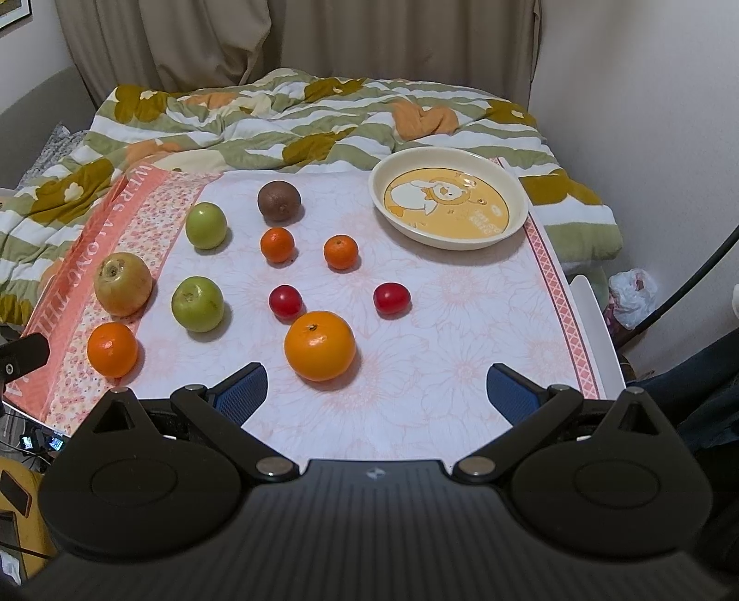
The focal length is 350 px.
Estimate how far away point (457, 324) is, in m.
0.324
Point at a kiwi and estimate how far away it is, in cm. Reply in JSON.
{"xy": [278, 199], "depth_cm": 38.9}
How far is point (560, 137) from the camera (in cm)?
104.3
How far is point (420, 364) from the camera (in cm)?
29.7
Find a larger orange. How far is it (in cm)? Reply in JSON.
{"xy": [319, 341], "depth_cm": 26.1}
